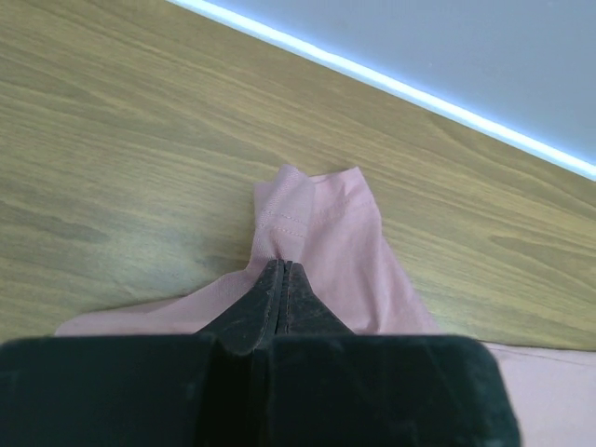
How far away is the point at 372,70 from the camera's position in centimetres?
24.6

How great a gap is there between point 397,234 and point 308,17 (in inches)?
5.83

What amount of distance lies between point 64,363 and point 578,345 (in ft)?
1.065

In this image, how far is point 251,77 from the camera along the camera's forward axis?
0.753 feet

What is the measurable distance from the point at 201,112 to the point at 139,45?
5.4 centimetres

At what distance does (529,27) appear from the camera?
7.23 inches

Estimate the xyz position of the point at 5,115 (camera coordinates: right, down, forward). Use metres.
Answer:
(-0.165, -0.063, 0.201)

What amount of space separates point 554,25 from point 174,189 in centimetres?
21.8

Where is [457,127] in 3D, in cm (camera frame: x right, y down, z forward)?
(11.1, -7.2, 25.5)

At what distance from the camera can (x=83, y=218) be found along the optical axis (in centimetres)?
20.4

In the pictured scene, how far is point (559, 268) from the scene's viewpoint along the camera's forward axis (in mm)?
261

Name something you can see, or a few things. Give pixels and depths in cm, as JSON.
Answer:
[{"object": "pink cloth", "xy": [326, 242], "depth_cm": 22.6}]

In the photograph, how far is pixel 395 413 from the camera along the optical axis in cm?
3.0

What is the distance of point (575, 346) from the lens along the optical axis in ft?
0.848

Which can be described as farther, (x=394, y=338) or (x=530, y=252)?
(x=530, y=252)

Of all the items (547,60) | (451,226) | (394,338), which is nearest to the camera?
(394,338)

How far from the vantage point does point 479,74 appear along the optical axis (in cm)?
22.1

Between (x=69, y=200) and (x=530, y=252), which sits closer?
(x=69, y=200)
